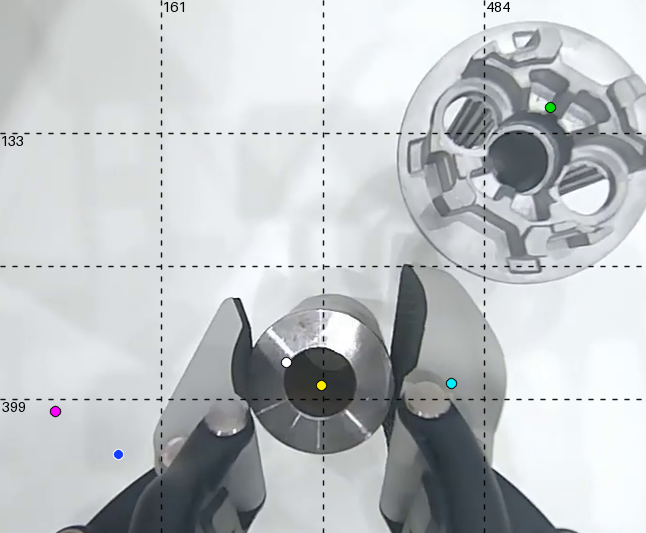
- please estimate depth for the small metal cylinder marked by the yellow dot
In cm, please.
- It's 10.5 centimeters away.
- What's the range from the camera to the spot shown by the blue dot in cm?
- Close to 18.0 centimeters.
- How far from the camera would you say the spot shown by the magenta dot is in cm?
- Depth: 18.3 centimeters.
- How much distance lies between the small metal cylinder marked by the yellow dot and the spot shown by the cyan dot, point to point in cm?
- ~3.1 centimeters
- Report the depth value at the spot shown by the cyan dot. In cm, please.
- Estimated at 8.9 centimeters.
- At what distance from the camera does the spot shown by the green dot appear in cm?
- About 9.4 centimeters from the camera.
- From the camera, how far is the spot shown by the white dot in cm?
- About 10.5 centimeters.
